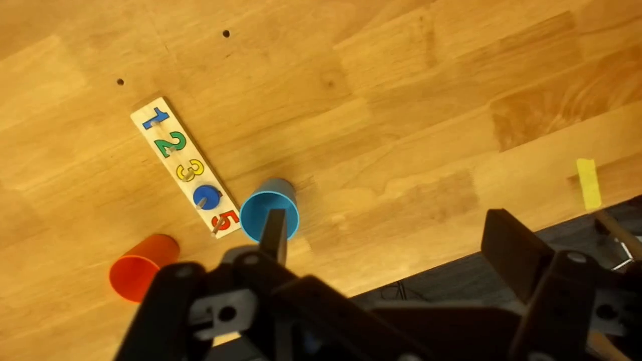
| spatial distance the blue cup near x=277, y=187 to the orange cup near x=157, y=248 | 20 centimeters. |
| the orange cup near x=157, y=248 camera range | 53 centimeters. |
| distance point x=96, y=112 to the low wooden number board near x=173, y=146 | 12 centimeters. |
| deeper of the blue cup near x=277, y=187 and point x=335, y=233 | Point x=335, y=233. |
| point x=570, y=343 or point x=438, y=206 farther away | Point x=438, y=206. |
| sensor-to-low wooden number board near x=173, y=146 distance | 52 centimeters. |
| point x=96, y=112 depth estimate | 51 centimeters. |
